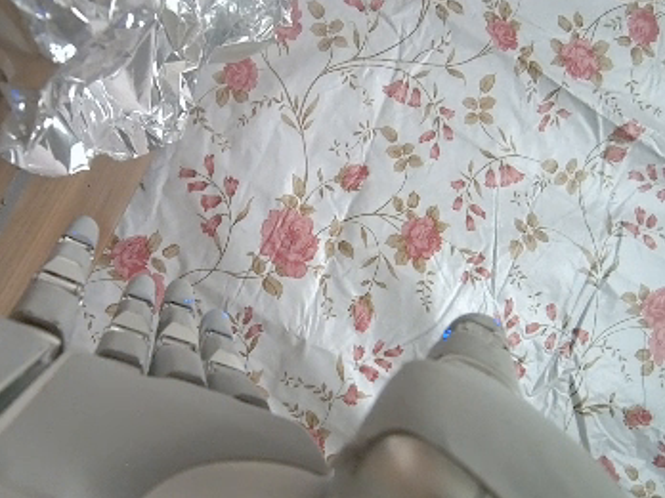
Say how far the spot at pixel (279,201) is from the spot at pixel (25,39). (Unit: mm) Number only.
462
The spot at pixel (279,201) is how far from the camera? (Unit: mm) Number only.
558
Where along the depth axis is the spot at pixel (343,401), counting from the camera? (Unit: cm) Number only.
55.7
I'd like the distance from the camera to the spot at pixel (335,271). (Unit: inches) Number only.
22.7
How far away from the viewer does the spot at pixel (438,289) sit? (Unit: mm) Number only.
611
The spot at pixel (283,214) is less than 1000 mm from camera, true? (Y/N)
Y
